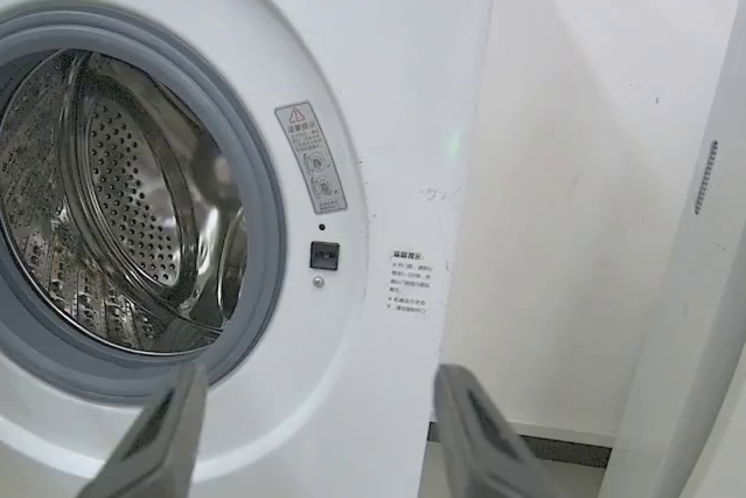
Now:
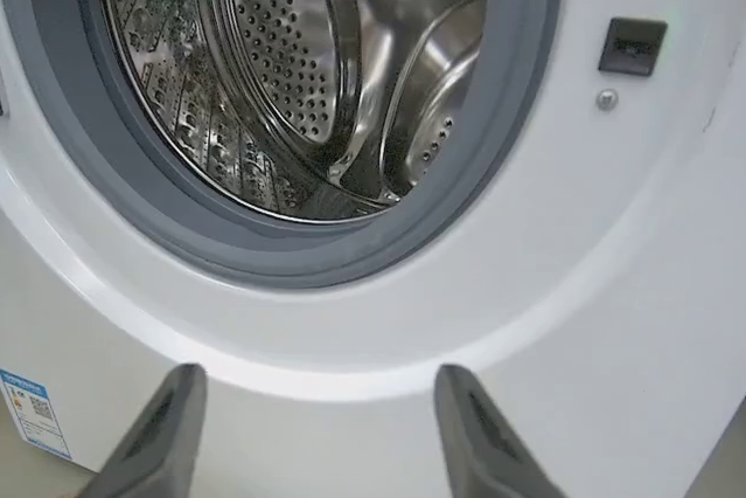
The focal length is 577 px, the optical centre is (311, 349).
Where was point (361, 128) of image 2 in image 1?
[202, 271]
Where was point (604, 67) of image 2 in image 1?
[312, 265]
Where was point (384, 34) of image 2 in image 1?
[212, 209]
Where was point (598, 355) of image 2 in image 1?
[343, 427]
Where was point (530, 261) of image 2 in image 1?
[297, 373]
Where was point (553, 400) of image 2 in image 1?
[326, 460]
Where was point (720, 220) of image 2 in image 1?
[384, 344]
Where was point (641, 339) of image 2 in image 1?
[364, 414]
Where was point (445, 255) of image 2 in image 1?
[247, 373]
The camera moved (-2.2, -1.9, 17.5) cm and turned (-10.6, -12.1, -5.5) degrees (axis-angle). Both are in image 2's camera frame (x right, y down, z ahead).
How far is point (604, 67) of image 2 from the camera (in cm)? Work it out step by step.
Same point in image 1: (312, 265)
Lens distortion: small
Corrected for the turn = (312, 265) rotated by (10.6, 12.1, 5.5) degrees = (453, 154)
Disparity in x = 453 − 604 = -151 px
Pixels from centre = 453 − 311 = 142 px
Depth = (focal length × move right − pixels from centre × move ahead) / disparity = (577 × (-2.2) − 142 × 17.5) / (-151) = (-1269.4 − 2485) / (-151) = -3754.4 / (-151) = 24.9 cm
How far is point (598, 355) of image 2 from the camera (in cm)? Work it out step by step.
Same point in image 1: (343, 427)
Lens distortion: small
Corrected for the turn = (343, 427) rotated by (10.6, 12.1, 5.5) degrees = (465, 329)
Disparity in x = 465 − 598 = -133 px
Pixels from centre = 465 − 311 = 154 px
Depth = (focal length × move right − pixels from centre × move ahead) / disparity = (577 × (-2.2) − 154 × 17.5) / (-133) = (-1269.4 − 2695) / (-133) = -3964.4 / (-133) = 29.8 cm
